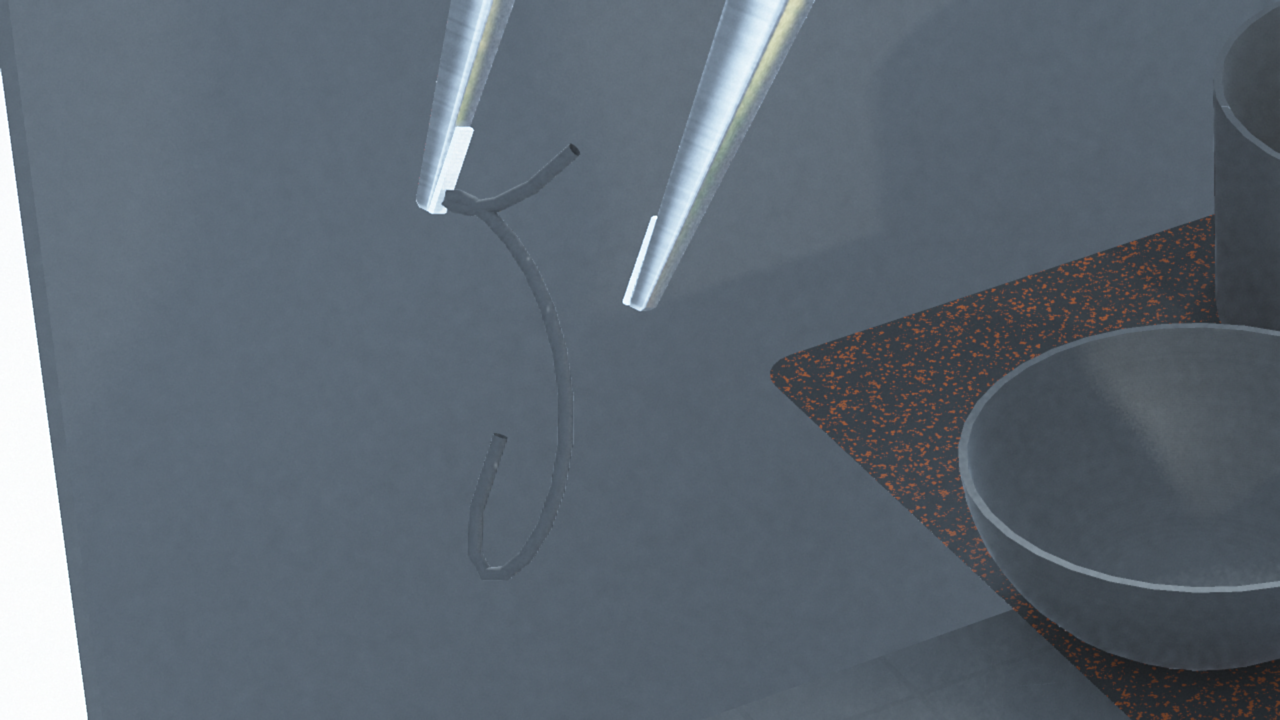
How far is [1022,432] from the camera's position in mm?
1697

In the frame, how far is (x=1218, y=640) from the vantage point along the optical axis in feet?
5.24

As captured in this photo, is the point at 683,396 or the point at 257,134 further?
the point at 683,396

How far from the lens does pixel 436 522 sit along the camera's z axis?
2002 mm

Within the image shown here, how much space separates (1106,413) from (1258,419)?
5.3 cm

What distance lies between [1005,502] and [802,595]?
0.44m

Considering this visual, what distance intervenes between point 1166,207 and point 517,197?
94.8 centimetres

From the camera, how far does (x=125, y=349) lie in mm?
1889

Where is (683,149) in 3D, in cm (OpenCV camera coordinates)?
(1.0, -5.0, 117.2)

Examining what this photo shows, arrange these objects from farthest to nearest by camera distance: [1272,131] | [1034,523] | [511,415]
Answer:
[511,415]
[1272,131]
[1034,523]

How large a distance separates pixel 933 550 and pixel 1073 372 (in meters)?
0.44

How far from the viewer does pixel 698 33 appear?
194.9 cm

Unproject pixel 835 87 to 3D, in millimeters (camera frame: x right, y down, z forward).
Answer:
(80, -111, 1995)

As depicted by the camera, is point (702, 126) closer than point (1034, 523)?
Yes

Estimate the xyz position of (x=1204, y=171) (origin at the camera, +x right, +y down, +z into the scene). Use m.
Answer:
(0.244, -0.081, 2.114)

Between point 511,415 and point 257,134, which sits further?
point 511,415

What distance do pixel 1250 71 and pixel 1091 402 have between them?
18.8 cm

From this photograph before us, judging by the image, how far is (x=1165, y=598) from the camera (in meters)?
1.58

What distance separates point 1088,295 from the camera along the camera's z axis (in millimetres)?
1850

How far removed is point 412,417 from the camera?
197.1 cm

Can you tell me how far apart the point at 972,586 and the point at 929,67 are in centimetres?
26.9

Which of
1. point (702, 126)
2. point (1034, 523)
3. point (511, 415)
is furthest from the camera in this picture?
point (511, 415)

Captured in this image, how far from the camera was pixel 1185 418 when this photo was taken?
1720mm
